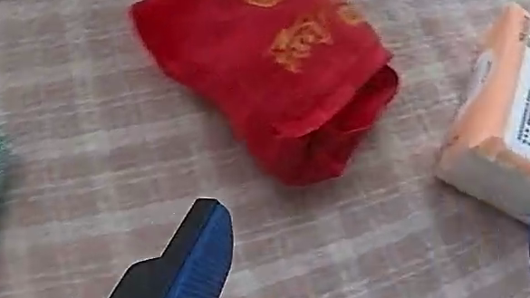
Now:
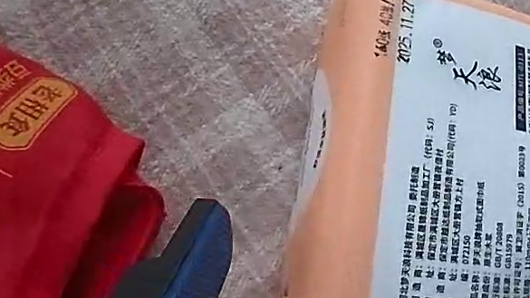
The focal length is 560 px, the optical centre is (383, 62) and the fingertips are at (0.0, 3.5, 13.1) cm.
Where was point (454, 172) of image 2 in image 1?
out of view
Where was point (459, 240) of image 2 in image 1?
out of view
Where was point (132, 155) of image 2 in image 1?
[387, 59]
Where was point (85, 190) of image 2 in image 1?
[370, 60]
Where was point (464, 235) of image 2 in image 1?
out of view
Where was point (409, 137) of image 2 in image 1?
[529, 78]
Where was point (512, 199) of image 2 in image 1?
out of view
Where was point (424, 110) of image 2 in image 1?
out of view
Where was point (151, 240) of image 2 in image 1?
[390, 100]
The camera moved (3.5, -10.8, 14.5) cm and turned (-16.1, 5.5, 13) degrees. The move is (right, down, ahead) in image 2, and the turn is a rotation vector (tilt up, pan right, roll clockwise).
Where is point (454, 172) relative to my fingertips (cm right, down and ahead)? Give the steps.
In image 1: out of view, so can't triangulate
Depth ≈ 14.4 cm
Right of the camera = (x − centre x) × depth ÷ focal length = (454 − 383) × 14.4 ÷ 560 = 1.8 cm
Down from the camera = (y − centre y) × depth ÷ focal length = (172 − 62) × 14.4 ÷ 560 = 2.8 cm
Offset = (right, down, depth) − fingertips = (1.8, 2.8, 14.4) − (0.0, 3.5, 13.1) = (1.8, -0.7, 1.3) cm
If I closed now, would that point be between the fingertips? maybe
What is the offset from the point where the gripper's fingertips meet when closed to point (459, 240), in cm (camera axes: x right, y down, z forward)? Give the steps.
In image 1: out of view, so can't triangulate
Depth ≈ 13.7 cm
Right of the camera ≈ 2.0 cm
Down from the camera ≈ 4.6 cm
Offset = (right, down, depth) − fingertips = (2.0, 4.6, 13.7) − (0.0, 3.5, 13.1) = (2.0, 1.1, 0.6) cm
If I closed now, would that point be between the fingertips? maybe
